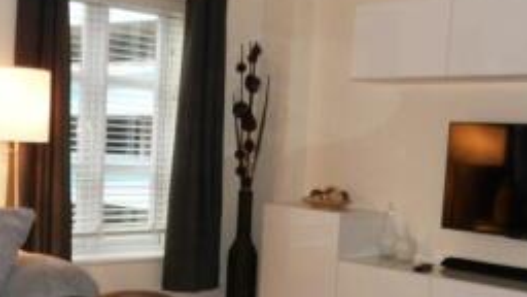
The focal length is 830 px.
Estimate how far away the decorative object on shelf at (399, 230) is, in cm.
456.9
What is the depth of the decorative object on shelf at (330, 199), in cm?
485.6
